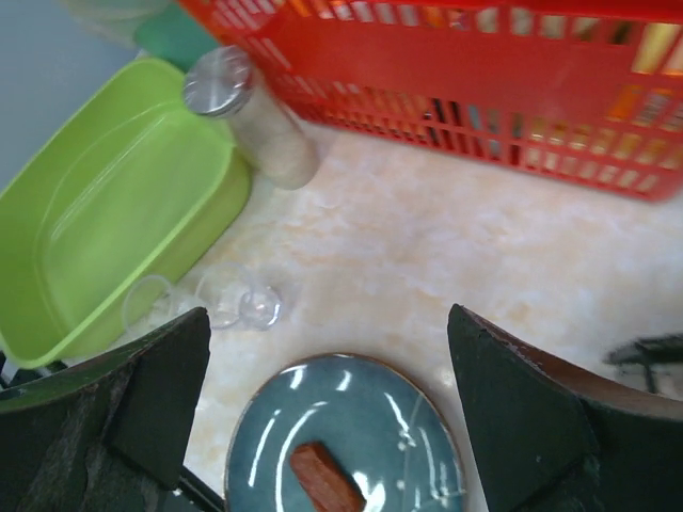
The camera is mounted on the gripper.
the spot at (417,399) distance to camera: 34.1 cm
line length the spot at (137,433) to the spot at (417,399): 28.2 cm
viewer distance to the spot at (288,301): 43.9 cm
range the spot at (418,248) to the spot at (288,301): 14.5 cm
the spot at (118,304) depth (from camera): 43.1 cm
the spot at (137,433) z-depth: 9.2 cm
